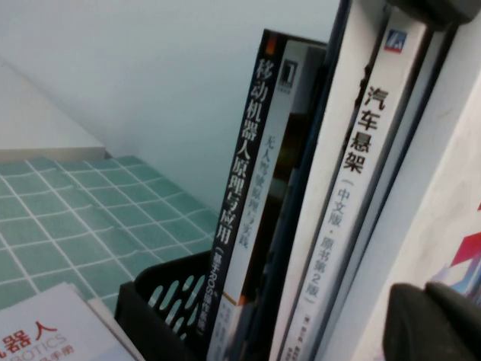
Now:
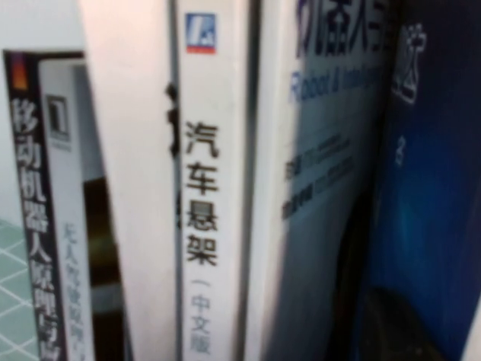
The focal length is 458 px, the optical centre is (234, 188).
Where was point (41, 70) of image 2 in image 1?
[287, 45]
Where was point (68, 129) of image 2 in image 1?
[292, 81]
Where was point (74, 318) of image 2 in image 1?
[254, 195]
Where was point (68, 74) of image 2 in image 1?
[304, 50]
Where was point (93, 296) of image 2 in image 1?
[271, 183]
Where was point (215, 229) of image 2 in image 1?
[367, 151]
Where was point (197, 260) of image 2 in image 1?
[349, 168]
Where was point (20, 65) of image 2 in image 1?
[274, 40]
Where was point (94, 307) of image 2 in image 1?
[270, 190]
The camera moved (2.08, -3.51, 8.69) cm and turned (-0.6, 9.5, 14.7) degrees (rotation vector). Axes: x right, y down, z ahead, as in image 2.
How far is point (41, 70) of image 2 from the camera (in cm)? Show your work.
Match in image 1: (287, 45)
Lens distortion: small
Corrected for the turn = (287, 45) rotated by (0.6, -9.5, -14.7) degrees = (173, 40)
Shift in x = 173 - 41 = 132 px
Pixels from centre = 173 - 234 = -61 px
Depth = (focal length · move right - pixels from centre · move ahead) / shift = (458 · 2.08 - (-61) · 8.69) / 132 = (952.64 - (-530.09)) / 132 = 1482.73 / 132 = 11.2 cm
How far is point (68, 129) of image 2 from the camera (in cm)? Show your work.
Match in image 1: (292, 81)
Lens distortion: small
Corrected for the turn = (292, 81) rotated by (0.6, -9.5, -14.7) degrees = (187, 75)
Shift in x = 187 - 68 = 119 px
Pixels from centre = 187 - 234 = -47 px
Depth = (focal length · move right - pixels from centre · move ahead) / shift = (458 · 2.08 - (-47) · 8.69) / 119 = (952.64 - (-408.43)) / 119 = 1361.07 / 119 = 11.4 cm
